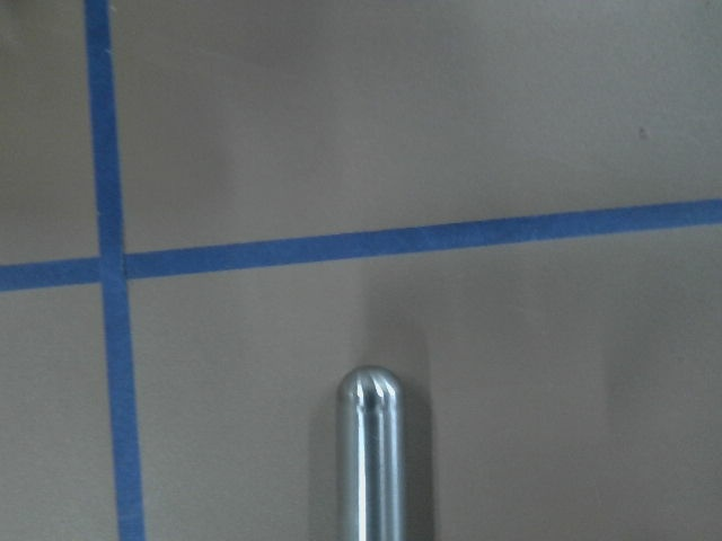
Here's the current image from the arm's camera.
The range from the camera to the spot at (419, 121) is 20.1 centimetres.
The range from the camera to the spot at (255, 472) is 19.6 centimetres.
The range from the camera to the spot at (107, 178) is 19.9 centimetres.
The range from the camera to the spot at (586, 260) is 20.0 centimetres.
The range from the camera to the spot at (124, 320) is 19.8 centimetres.
